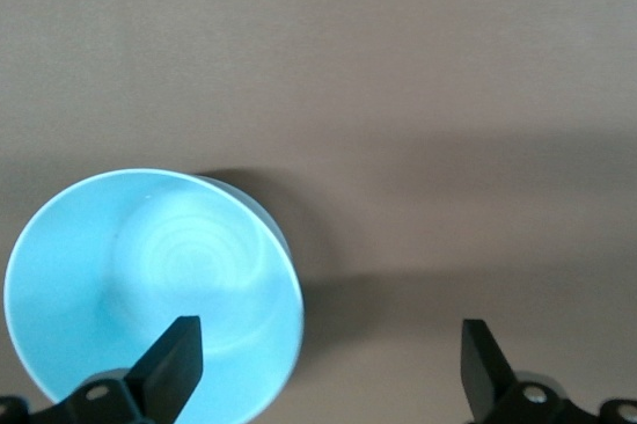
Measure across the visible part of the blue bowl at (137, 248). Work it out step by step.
Real size: about 12.0 cm
Edge pixels: (13, 247), (299, 347)
Apparent size = sqrt((299 - 13)^2 + (347 - 247)^2) = 303 px
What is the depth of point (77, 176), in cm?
21.7
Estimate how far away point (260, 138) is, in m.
0.213
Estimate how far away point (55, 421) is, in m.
0.101
